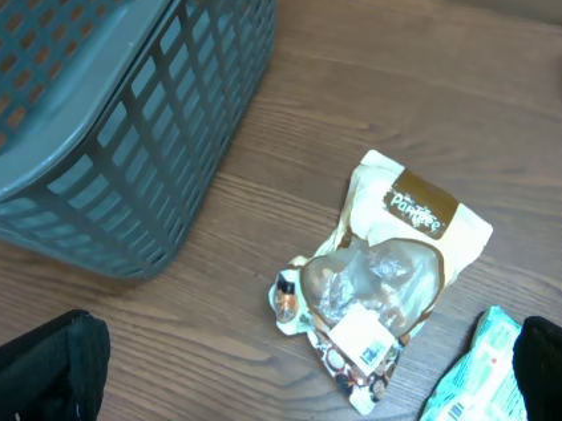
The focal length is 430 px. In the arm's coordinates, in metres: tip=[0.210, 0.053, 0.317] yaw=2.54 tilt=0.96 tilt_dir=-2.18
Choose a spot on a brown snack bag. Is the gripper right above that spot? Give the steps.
Brown snack bag: at (354, 295)
Spot straight below the gripper: (302, 400)
Error right in the picture ≈ 0.046 m
Error up in the picture ≈ 0.084 m
Picture right, in the arm's axes = (cos(yaw), sin(yaw)) = (cos(2.54), sin(2.54)) = (-0.824, 0.566)
Picture up, in the arm's axes = (-sin(yaw), cos(yaw)) = (-0.566, -0.824)
Move = error right × picture right + error up × picture up = 0.046 × (-0.824, 0.566) + 0.084 × (-0.566, -0.824) = (-0.085, -0.043) m
Goal = tip + move = (0.210, 0.053) + (-0.085, -0.043) = (0.125, 0.010) m
Length of the move = √((-0.085)² + (-0.043)²) = 0.095 m
Lined up (within 0.02 m)? 0.095 ≥ 0.02, so no
